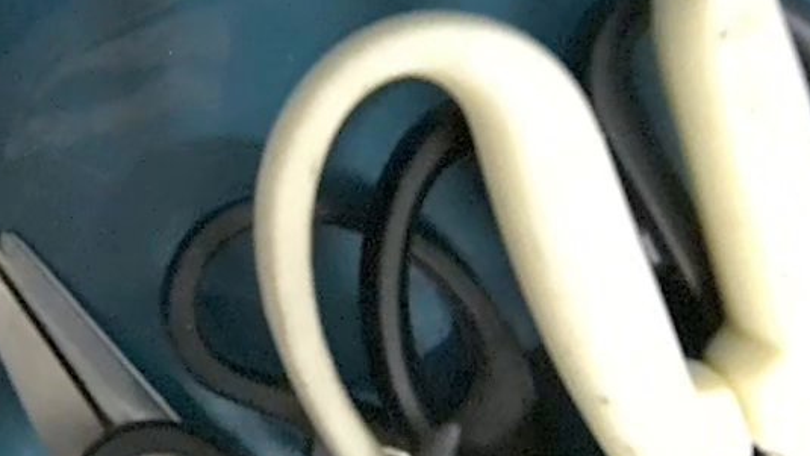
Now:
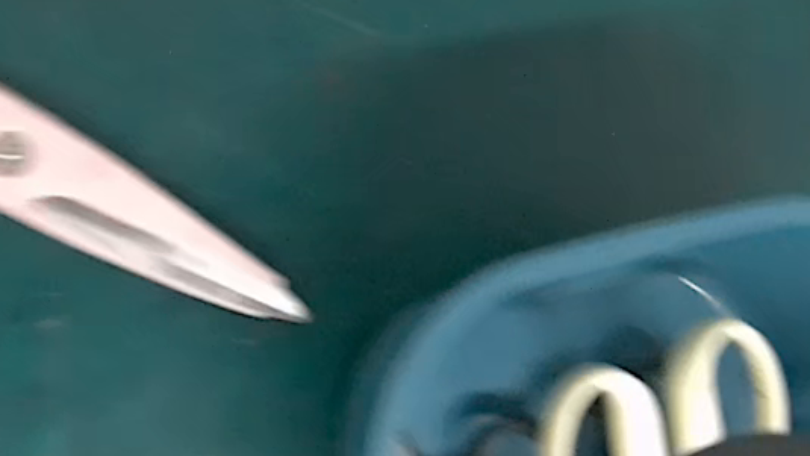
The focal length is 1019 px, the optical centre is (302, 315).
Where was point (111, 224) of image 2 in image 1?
out of view
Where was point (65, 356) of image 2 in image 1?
out of view
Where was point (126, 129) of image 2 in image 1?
out of view
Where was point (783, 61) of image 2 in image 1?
out of view
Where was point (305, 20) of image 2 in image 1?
out of view
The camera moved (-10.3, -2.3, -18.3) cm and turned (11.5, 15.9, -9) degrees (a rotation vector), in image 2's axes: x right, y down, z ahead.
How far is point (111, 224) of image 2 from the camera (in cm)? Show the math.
In image 1: out of view, so can't triangulate
Depth by eye ≈ 26.8 cm
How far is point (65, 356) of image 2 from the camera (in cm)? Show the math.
In image 1: out of view, so can't triangulate
Depth by eye ≈ 27.1 cm
